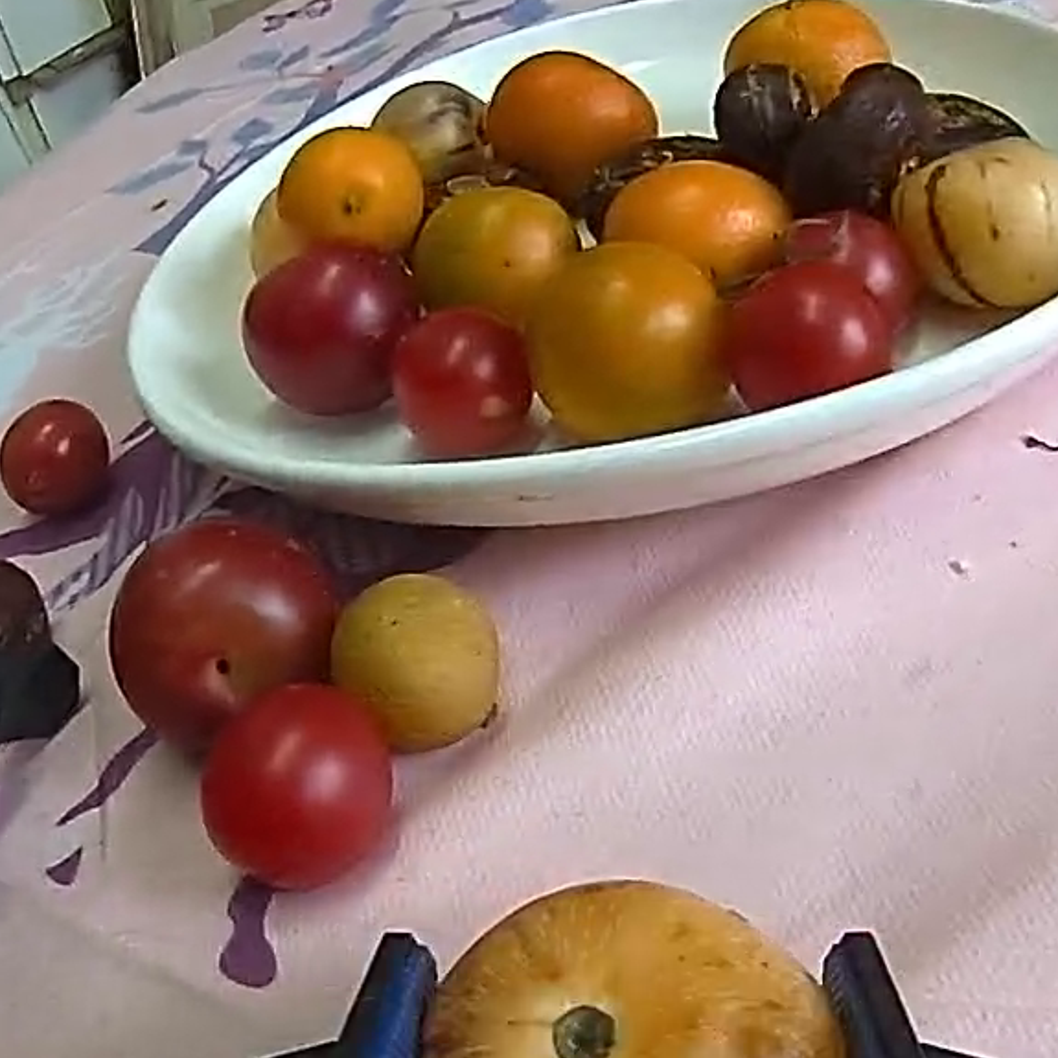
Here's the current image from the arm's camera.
Is the red tomato at pixel column 293, row 799 down or up from the orange fruit at pixel column 558, row 109 as it appears in the image?
Answer:
down
Which way, left or right, should the red tomato at pixel column 293, row 799 be dragged across the image to reach the orange fruit at pixel column 558, row 109?
Answer:
right
Is the red tomato at pixel column 293, row 799 narrow enough for fingers limited to a 0.05 metres opening?
Answer:
yes
Seen from the camera, does the orange fruit at pixel column 558, row 109 have to move closer or farther to get over to the red tomato at pixel column 293, row 799?
Answer:
closer
